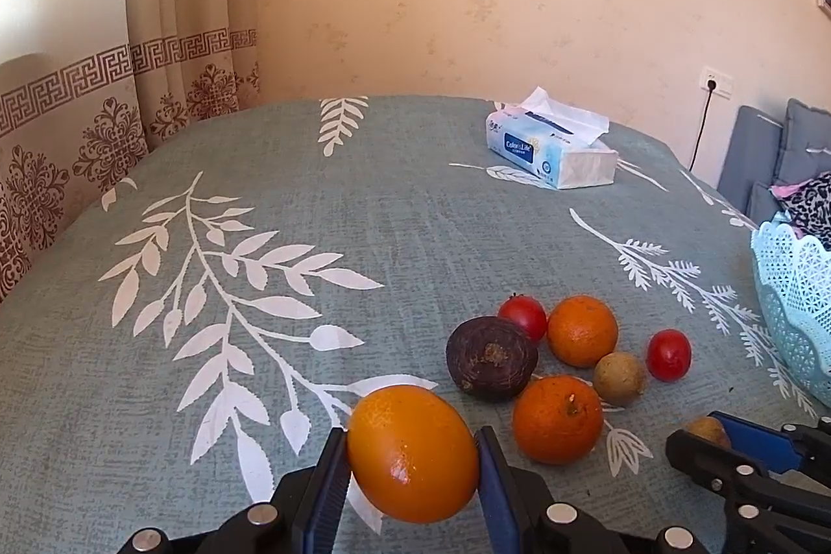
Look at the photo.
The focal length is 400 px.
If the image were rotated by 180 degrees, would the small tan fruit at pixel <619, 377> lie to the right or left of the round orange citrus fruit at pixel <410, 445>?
left

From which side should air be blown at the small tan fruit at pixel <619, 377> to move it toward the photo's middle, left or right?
right

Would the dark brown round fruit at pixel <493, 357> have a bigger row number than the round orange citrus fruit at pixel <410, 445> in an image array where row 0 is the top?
no

